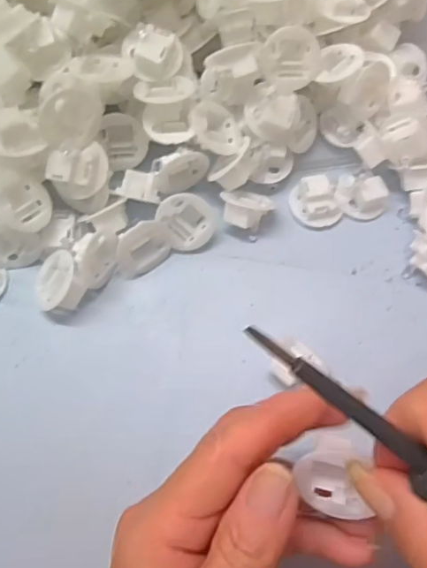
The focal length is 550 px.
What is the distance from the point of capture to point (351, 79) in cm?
29.7

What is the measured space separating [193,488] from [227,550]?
0.87 inches

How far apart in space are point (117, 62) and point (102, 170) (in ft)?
0.20

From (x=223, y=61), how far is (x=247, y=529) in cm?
22.1

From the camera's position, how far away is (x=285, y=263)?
316 mm

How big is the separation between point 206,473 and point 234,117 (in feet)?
0.66

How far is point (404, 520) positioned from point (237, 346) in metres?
0.15

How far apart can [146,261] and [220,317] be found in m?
0.05

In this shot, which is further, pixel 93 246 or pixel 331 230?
pixel 331 230

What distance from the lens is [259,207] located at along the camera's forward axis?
1.007ft

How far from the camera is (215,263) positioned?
31.5cm

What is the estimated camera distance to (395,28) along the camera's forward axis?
0.31m

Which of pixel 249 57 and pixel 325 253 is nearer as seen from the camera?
pixel 249 57

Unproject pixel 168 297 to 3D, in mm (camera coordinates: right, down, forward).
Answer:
(-25, 7, 307)

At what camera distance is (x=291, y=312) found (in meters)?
0.30

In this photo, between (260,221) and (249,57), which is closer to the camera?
(249,57)

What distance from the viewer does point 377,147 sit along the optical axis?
0.30m

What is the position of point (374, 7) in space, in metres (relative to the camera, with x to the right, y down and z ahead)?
(0.094, -0.161, 0.304)

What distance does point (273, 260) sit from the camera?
0.32m

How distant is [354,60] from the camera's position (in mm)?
298

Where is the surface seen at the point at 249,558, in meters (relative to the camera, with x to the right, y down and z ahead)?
(0.012, 0.089, 0.181)
